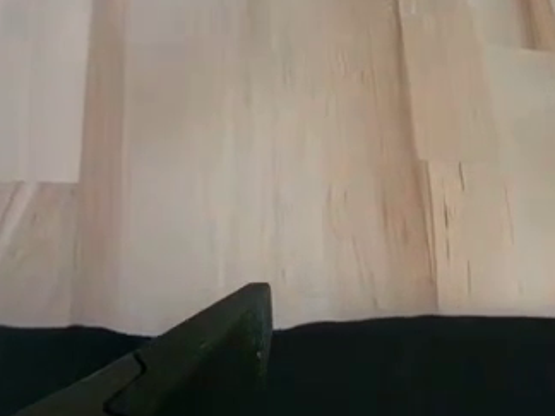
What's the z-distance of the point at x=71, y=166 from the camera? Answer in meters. 0.225 m, roughly.
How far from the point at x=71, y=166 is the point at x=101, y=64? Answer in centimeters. approx 4.6 cm
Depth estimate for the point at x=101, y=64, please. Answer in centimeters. Its depth is about 24.0 cm.
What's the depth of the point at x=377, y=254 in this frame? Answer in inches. 9.0 in or so.
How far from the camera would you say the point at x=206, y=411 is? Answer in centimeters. Somewhere near 7.5 cm.
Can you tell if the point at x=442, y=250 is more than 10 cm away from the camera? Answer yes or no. Yes.
